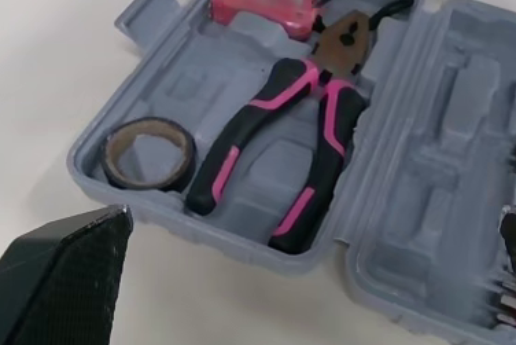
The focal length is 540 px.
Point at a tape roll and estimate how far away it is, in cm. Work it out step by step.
Location: (120, 142)
Edges: (102, 153), (195, 153)
Size in the image = 195 - 102 = 93 px
Actual size: about 4.3 cm
Distance from the camera = focal length * actual size / size in the image = 540 * 4.3 / 93 = 25.0 cm
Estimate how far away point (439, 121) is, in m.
0.271
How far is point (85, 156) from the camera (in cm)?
24.3
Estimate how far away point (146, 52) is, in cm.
27.6
